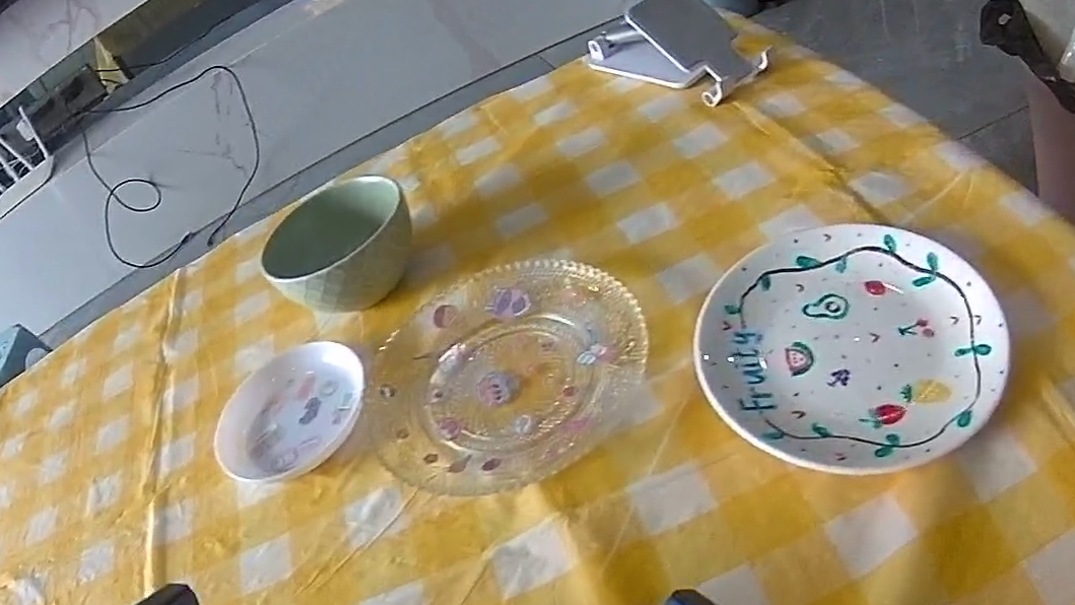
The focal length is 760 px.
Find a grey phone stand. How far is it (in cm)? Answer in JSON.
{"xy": [679, 47], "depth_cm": 46.0}
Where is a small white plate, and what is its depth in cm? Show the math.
Pixel: (290, 412)
Opposite edges: (225, 470), (360, 356)
Size in the image = √((360 - 225)² + (470 - 356)²) = 177 px
Physical size ≈ 9.9 cm
Distance from the camera = focal length · physical size / size in the image = 760 · 9.9 / 177 = 42.5 cm
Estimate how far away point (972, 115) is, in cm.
89.4
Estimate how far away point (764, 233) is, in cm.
36.9
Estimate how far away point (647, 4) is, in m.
0.468
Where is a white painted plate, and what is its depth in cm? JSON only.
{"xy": [852, 351], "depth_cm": 29.7}
